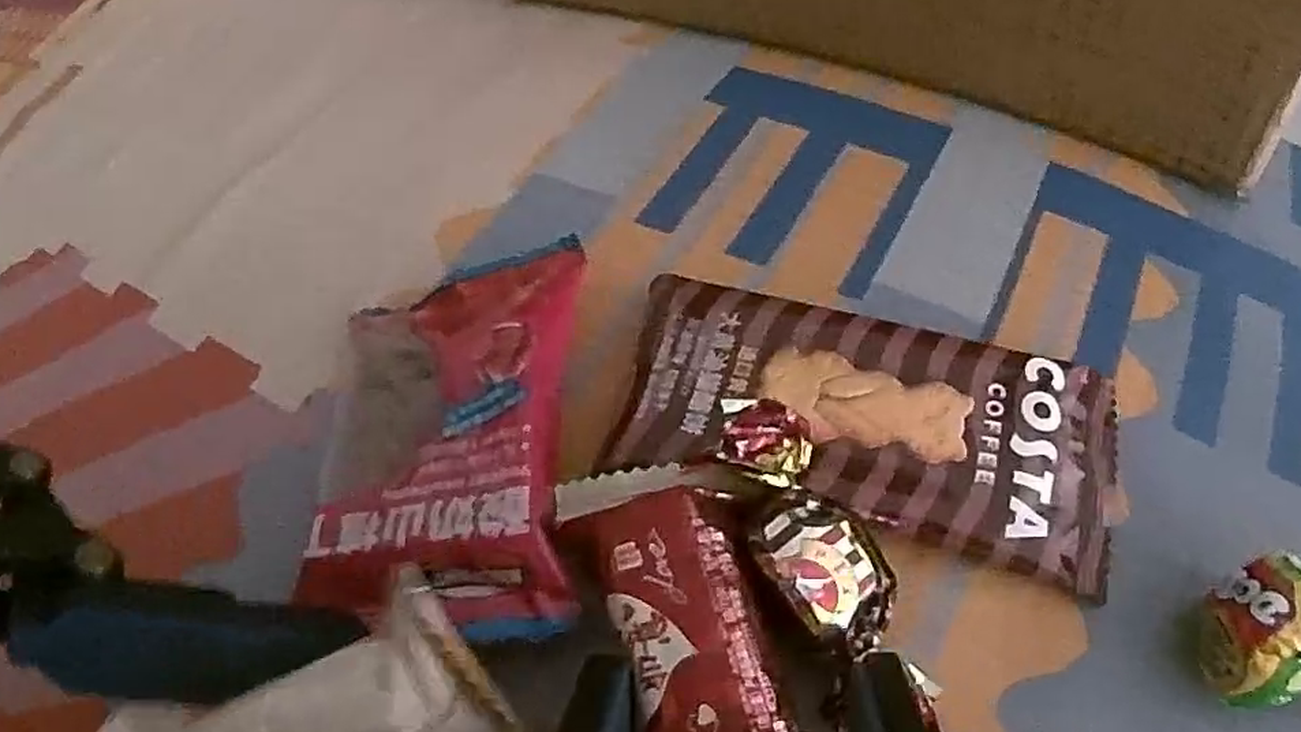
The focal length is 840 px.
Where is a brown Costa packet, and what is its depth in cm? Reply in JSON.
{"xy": [907, 413], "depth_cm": 14.3}
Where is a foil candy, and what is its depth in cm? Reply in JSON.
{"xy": [817, 563], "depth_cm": 12.0}
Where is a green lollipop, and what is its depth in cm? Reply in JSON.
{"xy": [1262, 623], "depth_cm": 10.7}
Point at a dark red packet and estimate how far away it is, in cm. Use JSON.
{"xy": [716, 671], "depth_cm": 11.3}
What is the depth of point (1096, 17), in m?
0.15
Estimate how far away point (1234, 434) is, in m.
0.15
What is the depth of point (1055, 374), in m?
0.15
